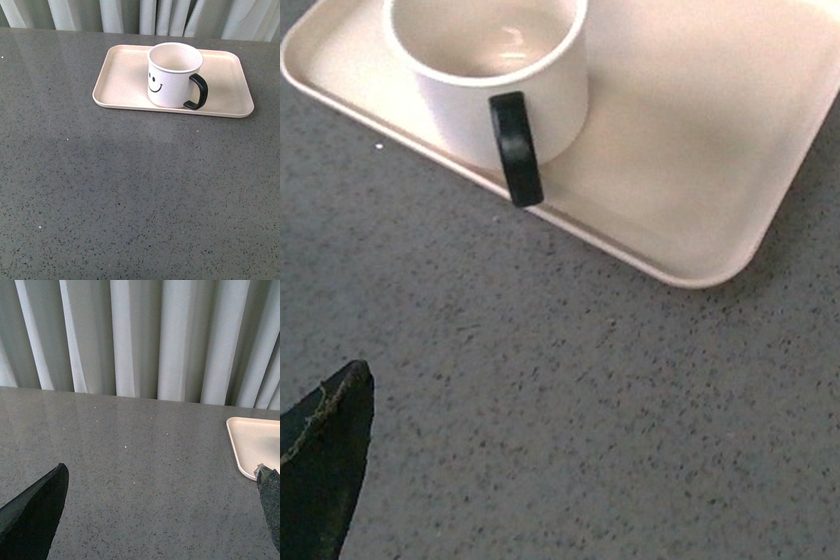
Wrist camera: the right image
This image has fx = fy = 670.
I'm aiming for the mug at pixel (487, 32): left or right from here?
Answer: For alignment with the mug at pixel (487, 32), the direction of travel is left.
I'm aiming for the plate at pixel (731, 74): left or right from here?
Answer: For alignment with the plate at pixel (731, 74), the direction of travel is right.
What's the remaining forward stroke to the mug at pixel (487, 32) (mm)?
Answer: Along the tool axis, the mug at pixel (487, 32) sits beyond the tool tip by 309 millimetres.
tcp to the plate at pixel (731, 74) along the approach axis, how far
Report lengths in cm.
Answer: The forward distance from the fingertips along the approach axis to the plate at pixel (731, 74) is 31.3 centimetres.
